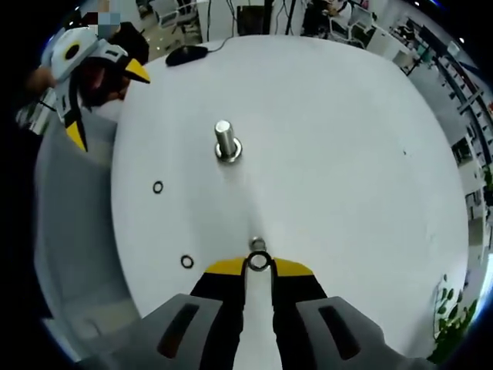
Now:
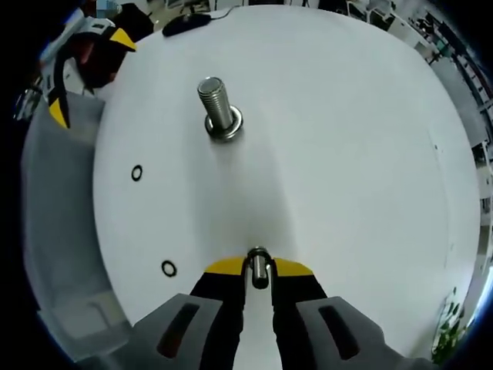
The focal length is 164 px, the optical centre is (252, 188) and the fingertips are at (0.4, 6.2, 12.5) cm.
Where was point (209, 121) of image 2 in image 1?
[218, 148]
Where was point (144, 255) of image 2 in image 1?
[164, 253]
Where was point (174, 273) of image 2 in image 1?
[191, 266]
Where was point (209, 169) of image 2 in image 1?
[218, 184]
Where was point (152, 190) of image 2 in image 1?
[169, 201]
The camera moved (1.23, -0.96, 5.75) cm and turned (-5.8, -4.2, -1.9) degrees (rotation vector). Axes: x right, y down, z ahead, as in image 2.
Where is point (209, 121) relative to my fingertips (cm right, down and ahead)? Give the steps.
Match in image 1: (218, 148)
Lens distortion: too large to triangulate
Depth ≈ 13.8 cm
Right of the camera ≈ -3.9 cm
Down from the camera ≈ -6.2 cm
From the fingertips = (right, down, depth) − fingertips = (-3.9, -6.2, 13.8) − (0.4, 6.2, 12.5) = (-4.3, -12.4, 1.3) cm
Between the fingers? no
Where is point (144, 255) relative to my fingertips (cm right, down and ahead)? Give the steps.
Match in image 1: (164, 253)
Lens distortion: too large to triangulate
Depth ≈ 13.8 cm
Right of the camera ≈ -11.6 cm
Down from the camera ≈ 7.2 cm
From the fingertips = (right, down, depth) − fingertips = (-11.6, 7.2, 13.8) − (0.4, 6.2, 12.5) = (-12.0, 1.0, 1.3) cm
Between the fingers? no
